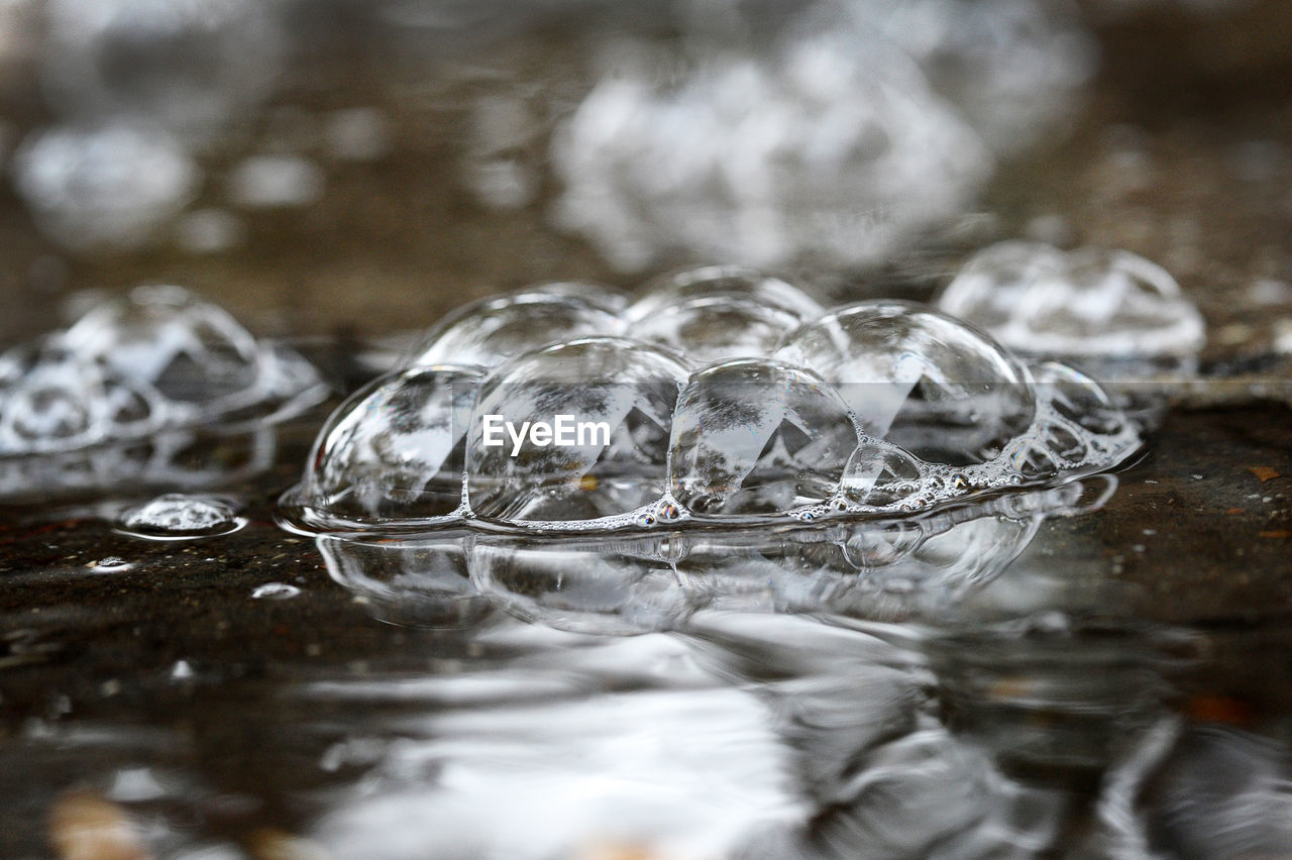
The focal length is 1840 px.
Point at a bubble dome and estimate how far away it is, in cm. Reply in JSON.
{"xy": [695, 416], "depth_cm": 17.9}
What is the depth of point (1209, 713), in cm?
14.7
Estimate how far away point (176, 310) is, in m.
0.228
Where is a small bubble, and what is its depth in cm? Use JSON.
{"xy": [180, 518], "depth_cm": 18.9}
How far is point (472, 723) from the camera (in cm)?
15.2
